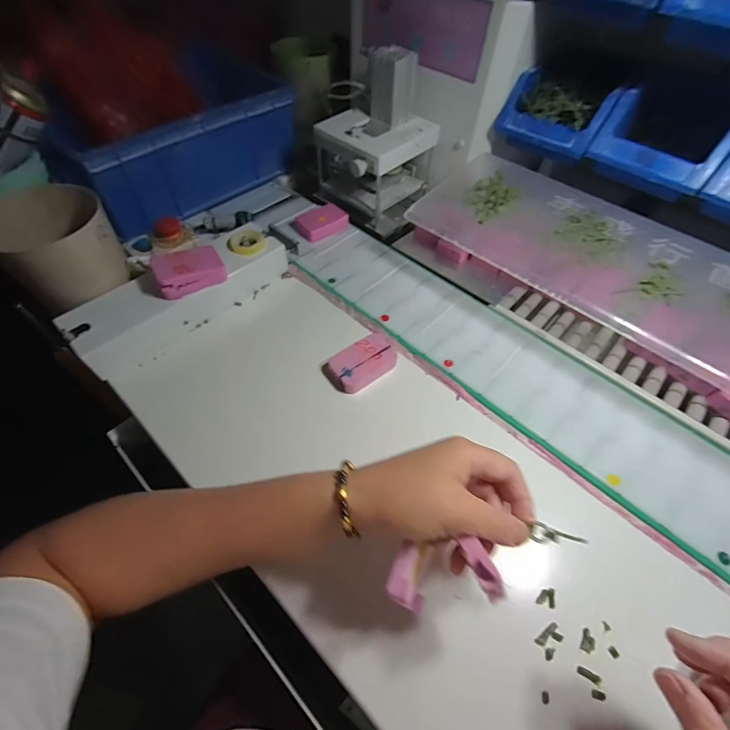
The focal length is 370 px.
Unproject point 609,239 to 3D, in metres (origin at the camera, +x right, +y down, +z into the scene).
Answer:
(0.261, -0.135, 0.400)

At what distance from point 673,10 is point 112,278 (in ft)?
2.017

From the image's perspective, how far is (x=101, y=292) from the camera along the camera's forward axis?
425 mm

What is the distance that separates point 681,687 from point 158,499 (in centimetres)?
31.8

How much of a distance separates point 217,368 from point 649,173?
0.540 metres

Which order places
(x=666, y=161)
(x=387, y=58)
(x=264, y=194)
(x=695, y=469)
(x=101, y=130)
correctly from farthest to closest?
(x=264, y=194), (x=101, y=130), (x=387, y=58), (x=666, y=161), (x=695, y=469)

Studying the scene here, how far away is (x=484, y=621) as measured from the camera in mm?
292

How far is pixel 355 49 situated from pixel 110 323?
52.8cm

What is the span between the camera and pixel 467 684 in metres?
0.273

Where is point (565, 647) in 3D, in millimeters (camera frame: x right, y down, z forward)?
(151, 213, 282)

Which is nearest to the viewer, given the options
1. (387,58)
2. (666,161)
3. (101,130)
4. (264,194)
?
(666,161)

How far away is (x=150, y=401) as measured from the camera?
42.0cm

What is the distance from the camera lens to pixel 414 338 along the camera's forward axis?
17.46 inches

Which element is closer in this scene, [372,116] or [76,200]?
[76,200]

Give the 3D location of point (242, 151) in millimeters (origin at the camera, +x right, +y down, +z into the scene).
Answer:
(-188, -328, 576)

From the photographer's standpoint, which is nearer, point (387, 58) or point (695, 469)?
point (695, 469)

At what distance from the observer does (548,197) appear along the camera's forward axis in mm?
439

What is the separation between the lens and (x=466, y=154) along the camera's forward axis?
0.540 metres

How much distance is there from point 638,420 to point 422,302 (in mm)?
265

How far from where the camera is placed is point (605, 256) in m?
0.388

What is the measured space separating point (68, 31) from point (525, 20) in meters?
0.560

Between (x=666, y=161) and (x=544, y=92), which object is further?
(x=544, y=92)

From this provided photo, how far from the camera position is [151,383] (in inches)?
16.61
